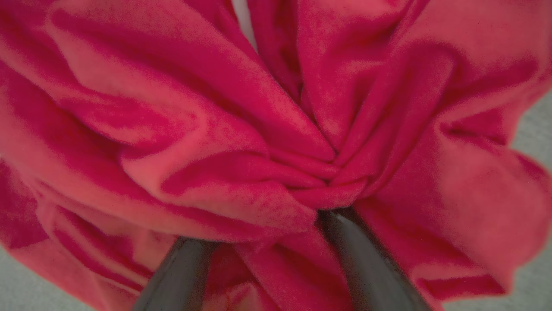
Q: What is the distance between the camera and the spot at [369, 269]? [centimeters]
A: 6.1cm
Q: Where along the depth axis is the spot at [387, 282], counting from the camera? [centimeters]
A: 5.5cm
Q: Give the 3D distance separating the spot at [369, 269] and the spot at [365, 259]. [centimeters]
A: 0.3cm
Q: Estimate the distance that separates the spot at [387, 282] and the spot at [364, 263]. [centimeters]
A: 0.8cm
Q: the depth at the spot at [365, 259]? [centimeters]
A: 6.3cm
